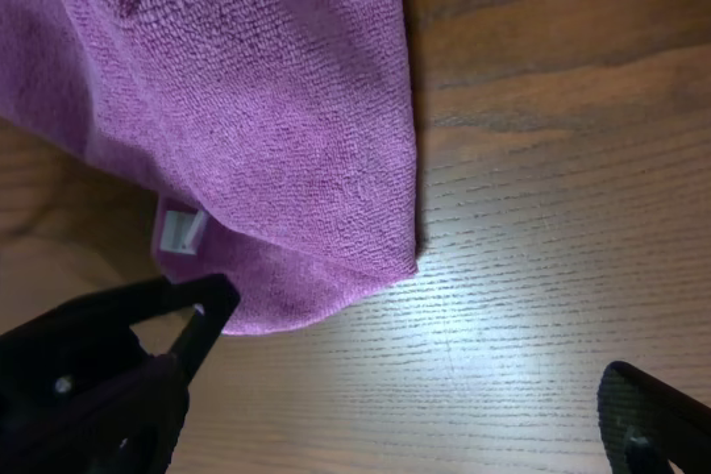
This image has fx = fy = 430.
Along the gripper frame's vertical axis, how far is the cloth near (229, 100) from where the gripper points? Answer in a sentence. On the wrist cam picture, the cloth is away from where the fingers aim, vertically, by 0.051 m up.
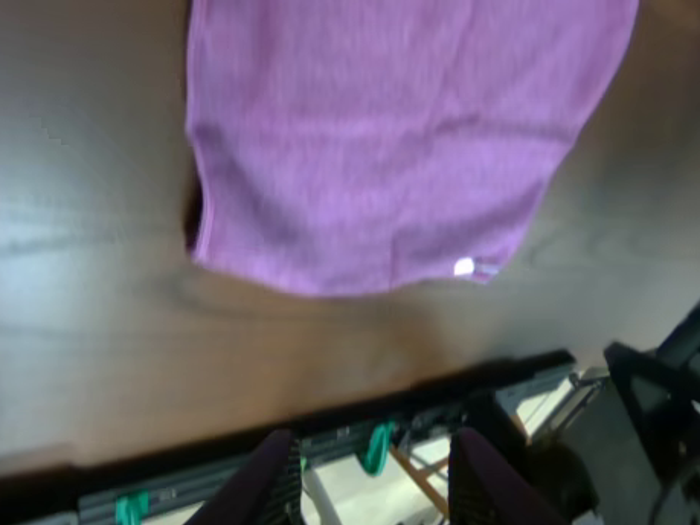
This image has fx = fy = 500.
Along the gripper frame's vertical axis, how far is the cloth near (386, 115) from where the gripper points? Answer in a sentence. On the wrist cam picture, the cloth near (386, 115) is away from where the fingers aim, vertically, by 0.029 m up.
